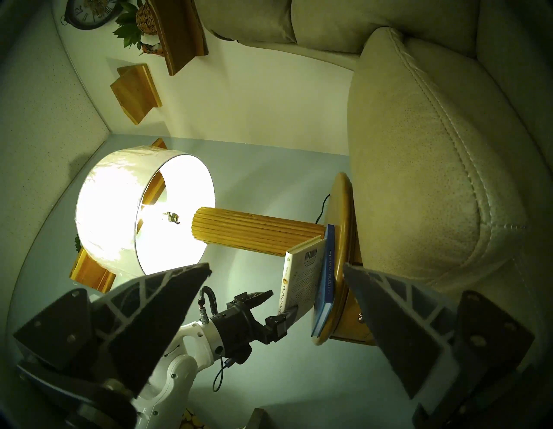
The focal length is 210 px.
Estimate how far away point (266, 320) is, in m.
0.372
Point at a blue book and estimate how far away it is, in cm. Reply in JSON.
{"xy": [325, 294], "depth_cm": 35.9}
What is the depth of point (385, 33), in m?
0.276
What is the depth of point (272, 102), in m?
1.170
